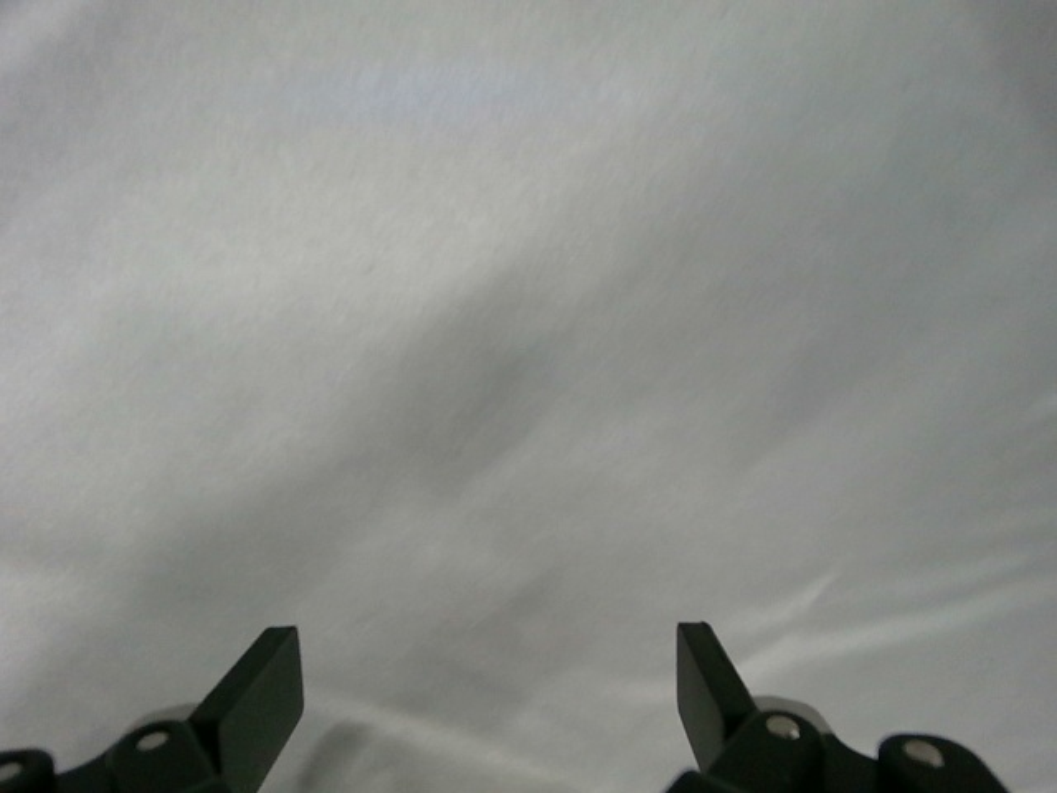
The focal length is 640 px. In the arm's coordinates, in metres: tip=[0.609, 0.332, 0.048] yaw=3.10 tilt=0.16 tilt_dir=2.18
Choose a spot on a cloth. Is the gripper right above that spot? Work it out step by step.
Cloth: at (479, 342)
Where the gripper would land: (482, 539)
Gap right in the picture ≈ 0.001 m
Gap up in the picture ≈ 0.066 m
Picture right, in the arm's axes = (cos(yaw), sin(yaw)) = (cos(3.10), sin(3.10)) = (-0.999, 0.042)
Picture up, in the arm's axes = (-sin(yaw), cos(yaw)) = (-0.042, -0.999)
Move = gap right × picture right + gap up × picture up = 0.001 × (-0.999, 0.042) + 0.066 × (-0.042, -0.999) = (-0.004, -0.066) m
New position = tip + move = (0.609, 0.332) + (-0.004, -0.066) = (0.605, 0.266) m
Distance to move = √((-0.004)² + (-0.066)²) = 0.066 m
Lined up (within 0.02 m)? 0.066 ≥ 0.02, so no
